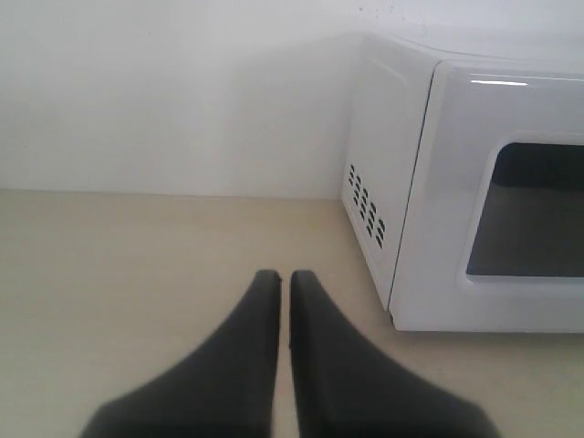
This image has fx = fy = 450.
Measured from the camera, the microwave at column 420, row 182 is 34.6 cm away.
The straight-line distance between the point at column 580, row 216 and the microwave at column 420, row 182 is 14.2 cm.
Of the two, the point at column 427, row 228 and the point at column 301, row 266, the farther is the point at column 301, row 266.
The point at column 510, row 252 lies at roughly 38.5 cm from the camera.
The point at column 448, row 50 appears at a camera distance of 40.1 cm.
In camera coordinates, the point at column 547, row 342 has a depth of 41.8 cm.
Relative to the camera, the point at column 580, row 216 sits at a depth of 37.1 cm.
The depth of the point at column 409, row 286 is 37.4 cm.
